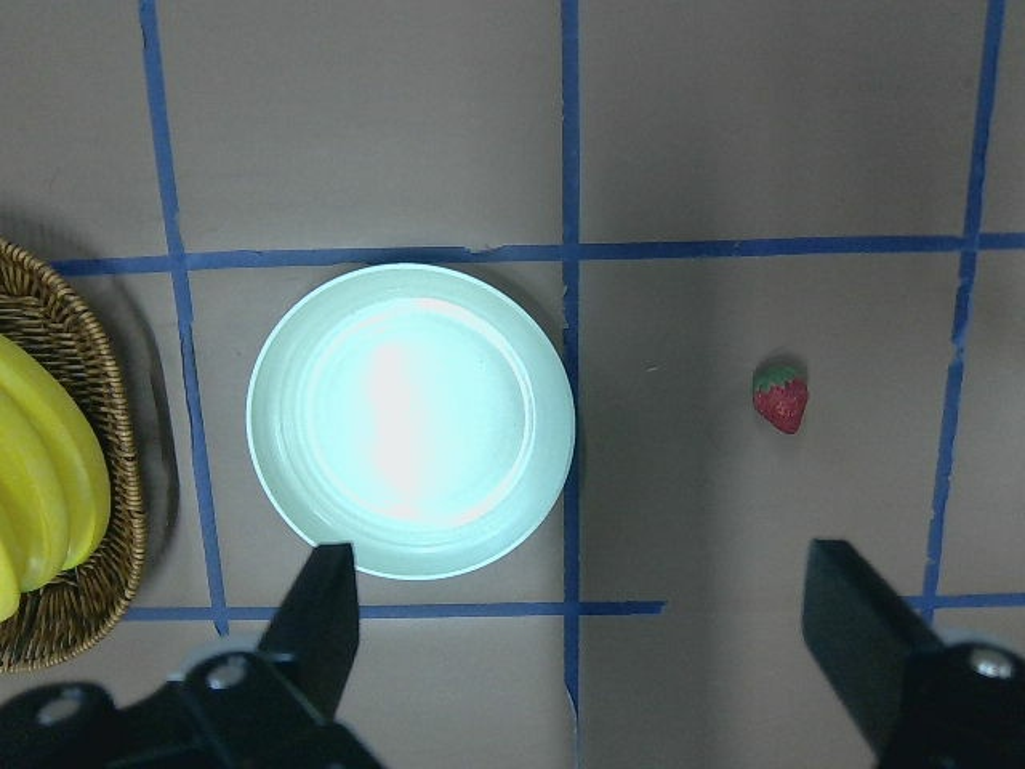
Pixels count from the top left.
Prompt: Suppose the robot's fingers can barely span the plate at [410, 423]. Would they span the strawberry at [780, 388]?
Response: Yes

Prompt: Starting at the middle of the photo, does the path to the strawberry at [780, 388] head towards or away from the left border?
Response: Away from

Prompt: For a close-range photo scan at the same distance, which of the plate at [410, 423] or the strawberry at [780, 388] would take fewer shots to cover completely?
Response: The strawberry

